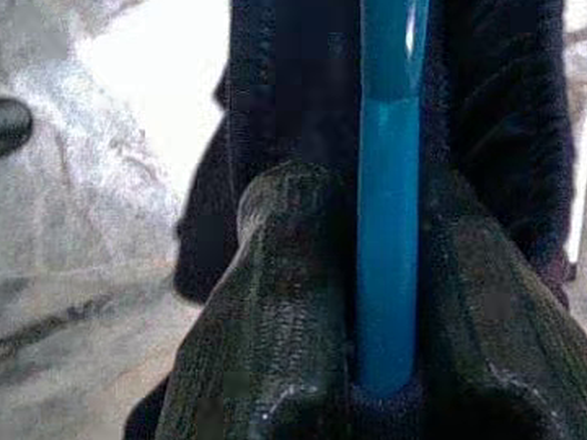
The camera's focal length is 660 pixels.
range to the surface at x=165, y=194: 82 centimetres
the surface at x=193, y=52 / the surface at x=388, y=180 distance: 85 centimetres
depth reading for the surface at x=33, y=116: 80 centimetres
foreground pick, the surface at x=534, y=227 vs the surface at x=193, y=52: The surface at x=534, y=227
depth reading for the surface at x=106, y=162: 82 centimetres
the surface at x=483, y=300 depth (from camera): 6 centimetres
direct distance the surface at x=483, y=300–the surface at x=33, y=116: 82 centimetres
